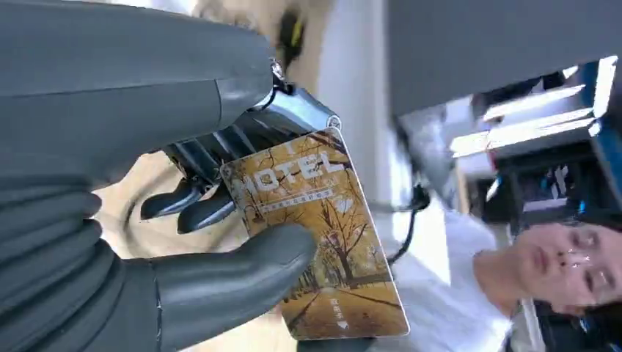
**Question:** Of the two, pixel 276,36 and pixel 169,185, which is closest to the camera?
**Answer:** Pixel 169,185.

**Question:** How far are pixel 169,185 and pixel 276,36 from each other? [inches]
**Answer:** 18.3 inches.

